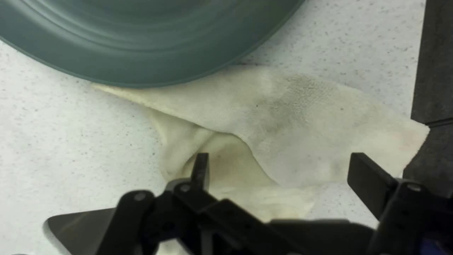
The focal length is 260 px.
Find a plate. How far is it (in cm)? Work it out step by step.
Pixel: (136, 43)
Endpoints: (8, 43), (261, 43)
Size in the image = 261 - 8 = 253 px
Real size ≈ 16.8 cm
Depth = focal length × real size / size in the image = 260 × 16.8 / 253 = 17.3 cm
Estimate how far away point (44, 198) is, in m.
0.290
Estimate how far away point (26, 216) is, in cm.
30.8
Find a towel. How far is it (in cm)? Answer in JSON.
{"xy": [280, 123], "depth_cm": 21.0}
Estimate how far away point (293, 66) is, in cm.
19.5
